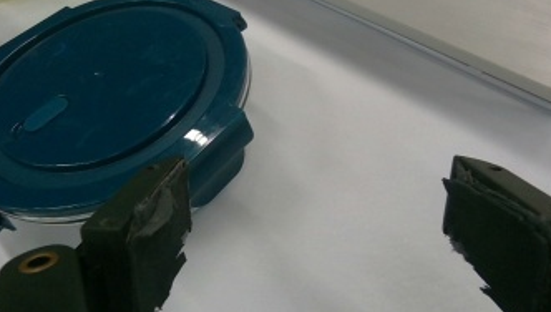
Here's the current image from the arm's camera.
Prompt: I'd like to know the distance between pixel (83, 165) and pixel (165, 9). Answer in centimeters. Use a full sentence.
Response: The vector from pixel (83, 165) to pixel (165, 9) has a length of 10.8 cm.

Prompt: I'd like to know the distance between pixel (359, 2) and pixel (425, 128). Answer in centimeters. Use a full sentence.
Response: The vector from pixel (359, 2) to pixel (425, 128) has a length of 12.0 cm.

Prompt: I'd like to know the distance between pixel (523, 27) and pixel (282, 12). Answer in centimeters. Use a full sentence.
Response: The vector from pixel (523, 27) to pixel (282, 12) has a length of 18.0 cm.

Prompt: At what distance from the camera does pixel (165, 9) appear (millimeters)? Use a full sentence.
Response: The camera is separated from pixel (165, 9) by 211 mm.

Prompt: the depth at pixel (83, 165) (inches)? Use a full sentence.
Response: In this image, the depth of pixel (83, 165) is roughly 6.0 in.

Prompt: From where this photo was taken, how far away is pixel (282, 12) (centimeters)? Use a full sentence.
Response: In this image, the depth of pixel (282, 12) is roughly 30.7 cm.

